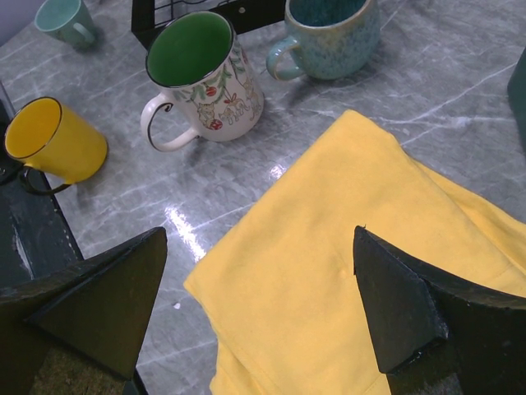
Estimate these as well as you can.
jaw tip to the yellow cup at (55,133) distance:
34.9 cm
lateral correction for the teal mug at (333,39):
6.9 cm to the right
jaw tips to the teal mug at (333,39) forward along the gripper's axis:
25.5 cm
